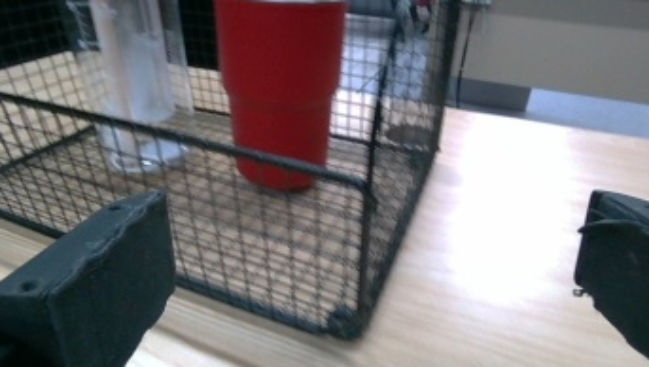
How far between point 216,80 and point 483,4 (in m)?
1.15

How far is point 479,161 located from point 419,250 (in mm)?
138

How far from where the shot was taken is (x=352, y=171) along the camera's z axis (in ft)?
1.13

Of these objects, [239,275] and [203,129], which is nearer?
[239,275]

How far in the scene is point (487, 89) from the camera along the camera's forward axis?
1996mm

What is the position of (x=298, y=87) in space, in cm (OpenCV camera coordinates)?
(-1.6, -5.9, 25.6)

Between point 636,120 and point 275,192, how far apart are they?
2289 millimetres

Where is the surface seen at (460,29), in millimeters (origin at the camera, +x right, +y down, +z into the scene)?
(478, -541, 1414)

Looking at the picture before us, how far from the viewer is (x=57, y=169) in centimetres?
35.1

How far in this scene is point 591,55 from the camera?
1.32 meters

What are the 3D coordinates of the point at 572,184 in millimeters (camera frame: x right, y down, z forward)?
(206, 1, 333)

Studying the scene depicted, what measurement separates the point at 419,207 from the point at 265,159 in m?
0.17

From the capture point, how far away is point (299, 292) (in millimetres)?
237

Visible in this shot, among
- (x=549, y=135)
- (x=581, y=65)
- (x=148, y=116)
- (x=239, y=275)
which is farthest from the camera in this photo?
(x=581, y=65)

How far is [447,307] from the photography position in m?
0.23

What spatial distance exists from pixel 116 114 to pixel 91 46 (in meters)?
0.05

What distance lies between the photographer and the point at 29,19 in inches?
47.99

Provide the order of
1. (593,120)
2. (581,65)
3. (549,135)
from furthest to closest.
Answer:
(593,120)
(581,65)
(549,135)

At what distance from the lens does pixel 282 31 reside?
9.32 inches

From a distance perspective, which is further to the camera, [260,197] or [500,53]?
[500,53]

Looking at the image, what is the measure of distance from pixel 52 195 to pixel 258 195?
0.519ft

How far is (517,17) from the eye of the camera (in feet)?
4.38

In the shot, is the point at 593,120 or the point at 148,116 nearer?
the point at 148,116
